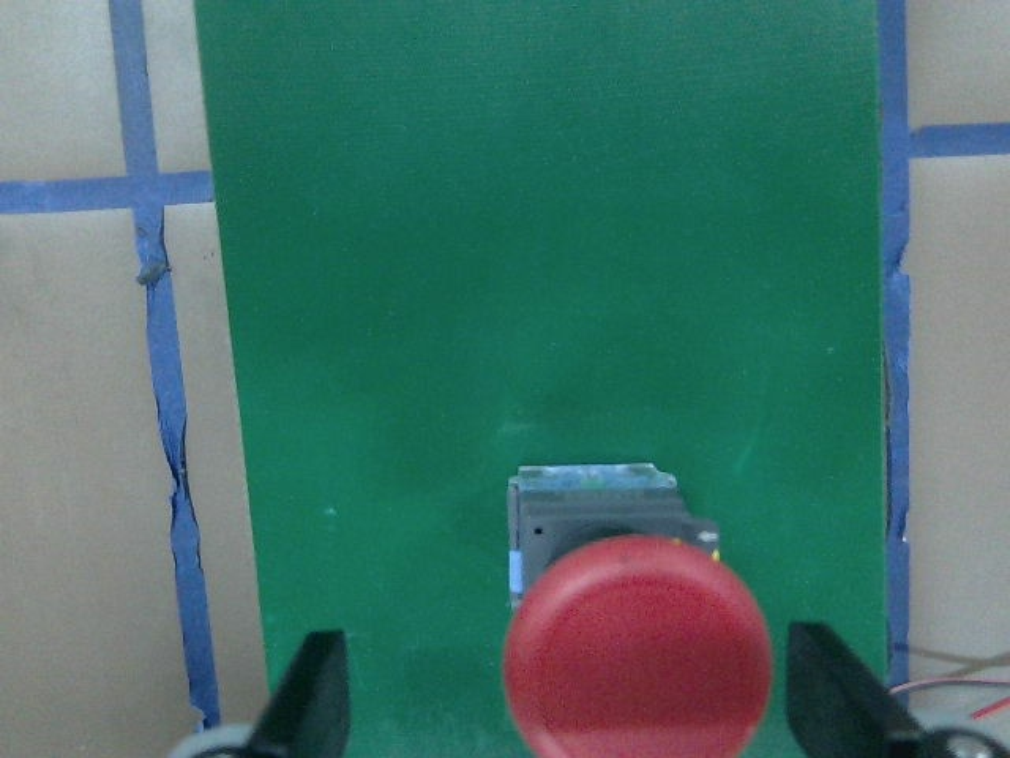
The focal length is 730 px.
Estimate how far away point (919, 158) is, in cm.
23.3
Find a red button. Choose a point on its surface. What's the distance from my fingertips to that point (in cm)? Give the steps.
Where the fingertips would meet: pixel (562, 643), depth ≈ 16.0 cm
Red button: pixel (639, 648), depth ≈ 12.6 cm
Ahead = object depth - fingertip depth = 12.6 - 16.0 = -3.4 cm
Right of the fingertips ≈ 1.1 cm
Down from the fingertips ≈ -1.2 cm
Total distance = √(ahead² + right² + down²) = √((-3.4)² + 1.1² + (-1.2)²) = 3.8 cm
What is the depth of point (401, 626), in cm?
17.4
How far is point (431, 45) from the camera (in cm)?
16.0
